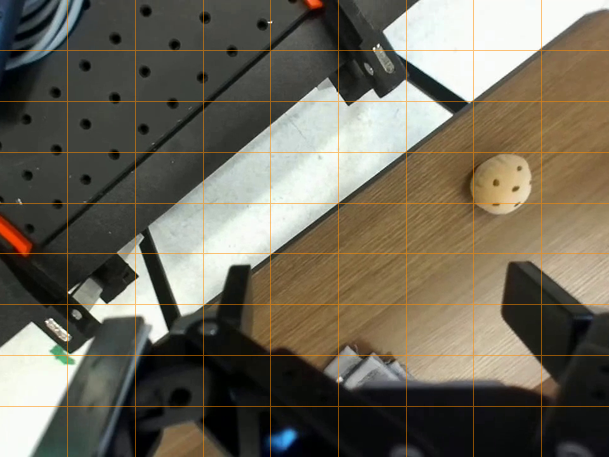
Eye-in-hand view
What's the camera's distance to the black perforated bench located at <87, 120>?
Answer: 30.2 centimetres
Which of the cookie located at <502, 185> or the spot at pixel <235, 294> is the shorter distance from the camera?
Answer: the spot at pixel <235, 294>
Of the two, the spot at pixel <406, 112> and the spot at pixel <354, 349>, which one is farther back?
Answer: the spot at pixel <406, 112>
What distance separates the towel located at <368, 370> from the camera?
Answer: 43.9 centimetres
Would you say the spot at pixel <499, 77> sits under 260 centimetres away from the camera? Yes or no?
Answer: yes
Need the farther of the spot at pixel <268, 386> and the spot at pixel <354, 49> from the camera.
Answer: the spot at pixel <354, 49>
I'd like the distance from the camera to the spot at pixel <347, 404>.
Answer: 8.1 centimetres
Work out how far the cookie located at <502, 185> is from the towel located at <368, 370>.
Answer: 20.5 centimetres
